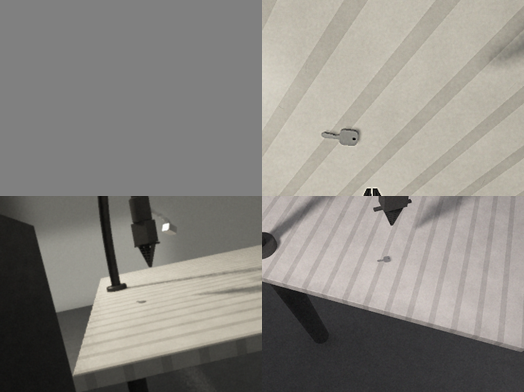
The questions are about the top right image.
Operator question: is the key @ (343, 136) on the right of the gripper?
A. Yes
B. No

B. No

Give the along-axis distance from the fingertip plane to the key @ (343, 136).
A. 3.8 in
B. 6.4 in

A. 3.8 in

